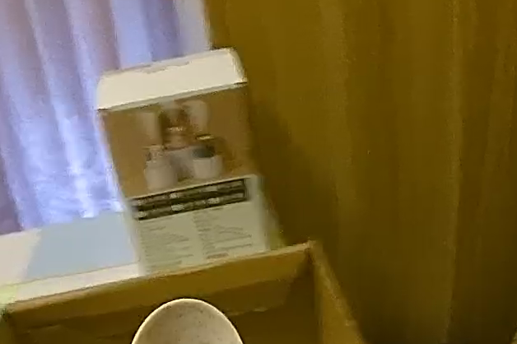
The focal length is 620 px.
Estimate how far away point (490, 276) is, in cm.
86.0
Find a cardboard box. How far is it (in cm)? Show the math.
Location: (174, 119)
Edges: (117, 176), (251, 147)
Span in the image = sqrt((251 - 117)^2 + (176 - 147)^2) = 137 px
Physical span: about 12.5 cm
Depth = focal length * physical span / span in the image = 620 * 12.5 / 137 = 56.6 cm
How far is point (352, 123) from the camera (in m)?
0.714
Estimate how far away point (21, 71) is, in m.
1.486
